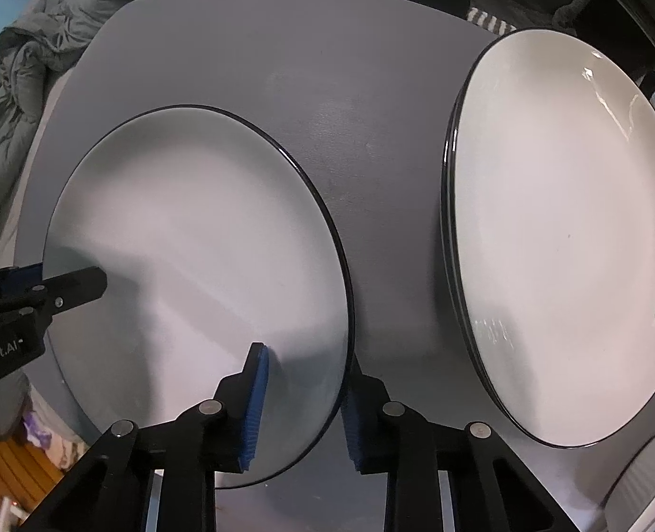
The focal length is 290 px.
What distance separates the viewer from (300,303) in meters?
0.109

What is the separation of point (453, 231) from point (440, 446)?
6.0cm

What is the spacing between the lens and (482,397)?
0.381 feet

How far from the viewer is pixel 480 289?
0.082 meters

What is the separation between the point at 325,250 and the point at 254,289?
0.036 m

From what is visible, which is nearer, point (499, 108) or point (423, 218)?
point (499, 108)

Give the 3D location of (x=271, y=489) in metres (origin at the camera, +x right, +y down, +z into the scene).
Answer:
(-0.029, 0.129, 0.130)

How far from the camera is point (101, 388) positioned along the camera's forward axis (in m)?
0.114

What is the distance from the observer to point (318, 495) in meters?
0.127

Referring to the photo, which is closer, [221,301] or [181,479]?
[181,479]

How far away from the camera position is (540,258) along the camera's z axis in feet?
0.314

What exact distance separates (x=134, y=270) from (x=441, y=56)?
192 millimetres

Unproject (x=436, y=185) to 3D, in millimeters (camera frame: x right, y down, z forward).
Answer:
(47, -35, 117)

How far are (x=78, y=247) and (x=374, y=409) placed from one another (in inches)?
6.45

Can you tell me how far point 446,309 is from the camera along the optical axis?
0.386 ft

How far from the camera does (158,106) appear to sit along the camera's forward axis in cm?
12.9

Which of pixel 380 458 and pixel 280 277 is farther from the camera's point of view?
pixel 280 277
